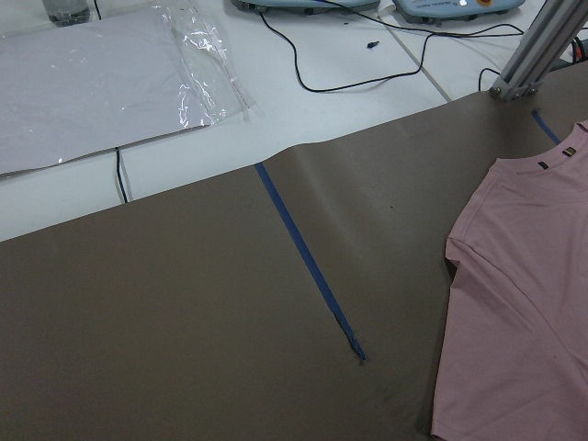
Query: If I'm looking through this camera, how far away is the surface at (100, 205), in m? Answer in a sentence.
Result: Along the camera's viewing axis, the surface at (100, 205) is 0.578 m out.
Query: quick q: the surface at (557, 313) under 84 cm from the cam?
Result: Yes.
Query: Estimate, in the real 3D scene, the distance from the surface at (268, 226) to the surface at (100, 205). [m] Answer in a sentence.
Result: The distance from the surface at (268, 226) to the surface at (100, 205) is 0.259 m.
